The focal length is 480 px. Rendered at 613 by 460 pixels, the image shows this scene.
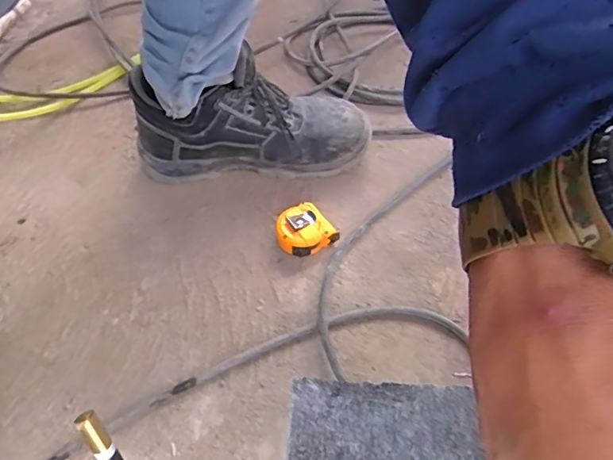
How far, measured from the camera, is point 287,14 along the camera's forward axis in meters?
0.851

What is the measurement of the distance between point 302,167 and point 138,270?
228 mm

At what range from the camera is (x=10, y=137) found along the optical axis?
66.4 centimetres

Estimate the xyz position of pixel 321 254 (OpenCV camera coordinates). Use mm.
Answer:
(18, 29, 543)

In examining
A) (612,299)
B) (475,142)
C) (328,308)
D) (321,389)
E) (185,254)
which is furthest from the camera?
(185,254)

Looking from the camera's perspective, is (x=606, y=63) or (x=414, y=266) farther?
(x=414, y=266)

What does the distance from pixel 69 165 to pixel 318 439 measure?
549 mm

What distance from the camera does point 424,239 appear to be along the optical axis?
0.557 meters

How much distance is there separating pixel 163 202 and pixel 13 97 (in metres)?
0.297

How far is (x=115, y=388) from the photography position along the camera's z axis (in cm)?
45.9

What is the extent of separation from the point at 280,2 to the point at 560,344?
2.862ft

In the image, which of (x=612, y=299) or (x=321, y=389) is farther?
(x=321, y=389)

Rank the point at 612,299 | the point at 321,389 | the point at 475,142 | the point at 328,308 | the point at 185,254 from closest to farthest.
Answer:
the point at 612,299, the point at 475,142, the point at 321,389, the point at 328,308, the point at 185,254

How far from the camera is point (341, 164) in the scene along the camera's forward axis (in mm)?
600

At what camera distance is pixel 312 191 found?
60.4 centimetres

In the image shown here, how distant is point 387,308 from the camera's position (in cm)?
50.1

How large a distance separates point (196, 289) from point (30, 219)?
0.238 metres

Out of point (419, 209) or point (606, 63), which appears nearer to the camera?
point (606, 63)

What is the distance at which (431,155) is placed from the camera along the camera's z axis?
63.1 cm

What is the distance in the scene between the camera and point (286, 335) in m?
0.481

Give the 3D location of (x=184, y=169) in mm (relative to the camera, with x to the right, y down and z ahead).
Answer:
(-151, -75, 589)

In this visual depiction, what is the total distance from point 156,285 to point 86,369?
0.349ft

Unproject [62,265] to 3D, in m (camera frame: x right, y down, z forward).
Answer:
(-0.276, 0.040, 0.539)
